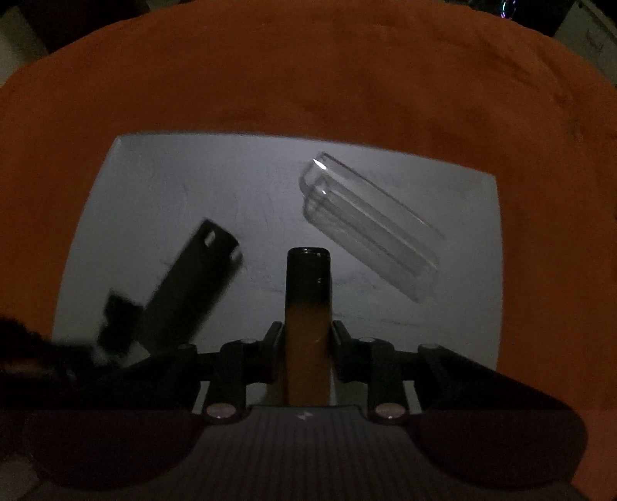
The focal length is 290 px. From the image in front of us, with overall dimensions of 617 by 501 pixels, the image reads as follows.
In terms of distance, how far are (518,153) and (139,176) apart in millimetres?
368

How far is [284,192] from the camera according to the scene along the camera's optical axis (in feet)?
0.65

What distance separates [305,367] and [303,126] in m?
0.21

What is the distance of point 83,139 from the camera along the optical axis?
10.44 inches

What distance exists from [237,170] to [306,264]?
0.381 feet

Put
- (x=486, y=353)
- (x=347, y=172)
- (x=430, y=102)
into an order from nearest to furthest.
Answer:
(x=486, y=353) → (x=347, y=172) → (x=430, y=102)

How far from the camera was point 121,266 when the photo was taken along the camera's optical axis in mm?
194

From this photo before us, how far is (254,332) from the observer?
0.17 m

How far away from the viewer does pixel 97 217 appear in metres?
0.21

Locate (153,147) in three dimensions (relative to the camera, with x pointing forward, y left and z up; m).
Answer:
(0.222, 0.143, 0.105)

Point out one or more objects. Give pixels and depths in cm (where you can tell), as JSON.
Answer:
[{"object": "white board", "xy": [174, 181], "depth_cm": 21.0}, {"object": "orange cloth", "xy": [309, 77], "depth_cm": 26.3}, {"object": "clear case", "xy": [370, 224]}, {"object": "orange-and-black tube", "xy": [307, 308], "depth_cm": 12.8}]

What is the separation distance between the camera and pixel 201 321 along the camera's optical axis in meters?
0.18

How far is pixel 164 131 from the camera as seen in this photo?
0.837 ft

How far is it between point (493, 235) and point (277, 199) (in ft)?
0.53

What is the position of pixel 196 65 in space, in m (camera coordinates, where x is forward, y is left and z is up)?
(0.284, 0.144, 0.250)

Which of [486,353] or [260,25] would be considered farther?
[260,25]

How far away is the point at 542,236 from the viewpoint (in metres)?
0.20
